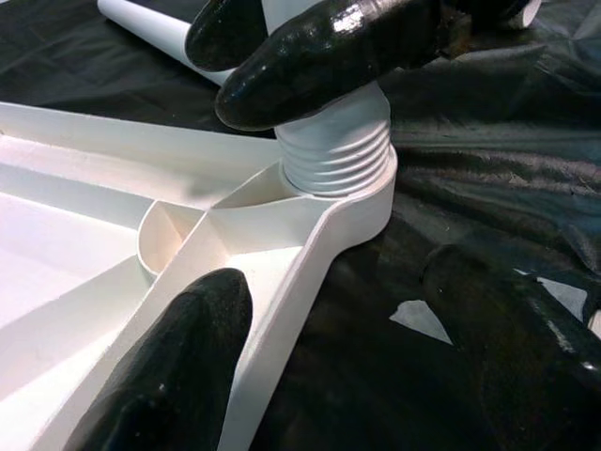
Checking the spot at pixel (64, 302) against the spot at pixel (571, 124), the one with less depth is the spot at pixel (64, 302).
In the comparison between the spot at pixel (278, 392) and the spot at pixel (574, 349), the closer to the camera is the spot at pixel (574, 349).
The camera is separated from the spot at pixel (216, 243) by 6.9 inches.
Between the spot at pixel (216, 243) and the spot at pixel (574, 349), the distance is 5.6 inches.
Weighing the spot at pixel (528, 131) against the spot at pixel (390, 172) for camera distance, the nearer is the spot at pixel (390, 172).
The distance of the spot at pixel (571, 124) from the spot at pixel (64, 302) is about 10.8 inches.
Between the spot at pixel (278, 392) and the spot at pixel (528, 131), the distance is 7.7 inches.
